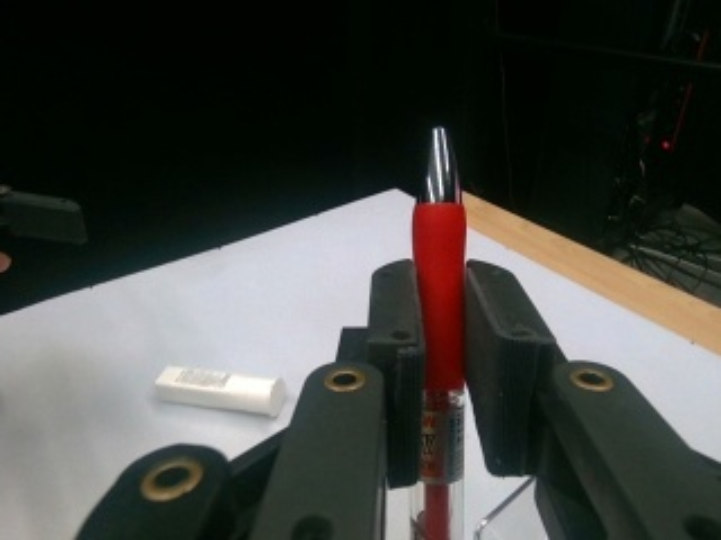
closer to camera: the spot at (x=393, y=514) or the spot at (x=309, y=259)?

The spot at (x=393, y=514)

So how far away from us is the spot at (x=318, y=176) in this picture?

117.6 cm

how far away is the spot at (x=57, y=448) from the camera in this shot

33.3 cm

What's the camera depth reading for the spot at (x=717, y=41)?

164.6 cm

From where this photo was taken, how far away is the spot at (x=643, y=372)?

36.7 cm

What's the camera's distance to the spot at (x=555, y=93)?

148.9 cm

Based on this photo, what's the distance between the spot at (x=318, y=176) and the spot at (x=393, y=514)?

97.2 cm

